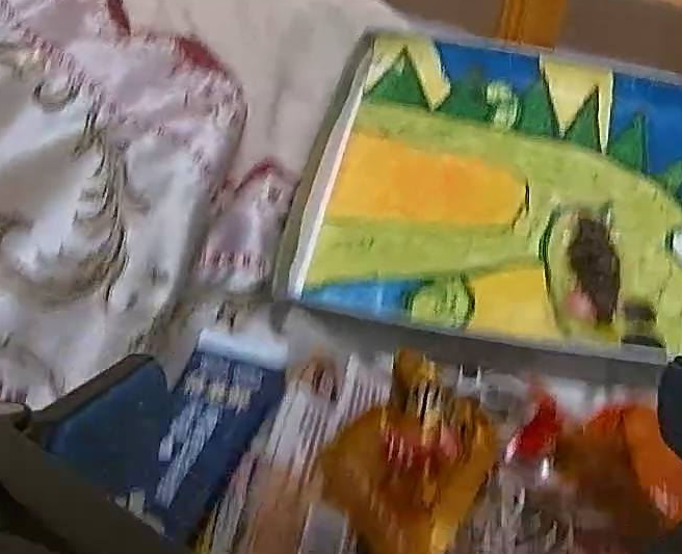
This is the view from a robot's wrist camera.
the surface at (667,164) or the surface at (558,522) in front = The surface at (558,522)
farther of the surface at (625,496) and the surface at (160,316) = The surface at (160,316)
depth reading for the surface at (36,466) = 9 centimetres
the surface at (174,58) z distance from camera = 43 centimetres
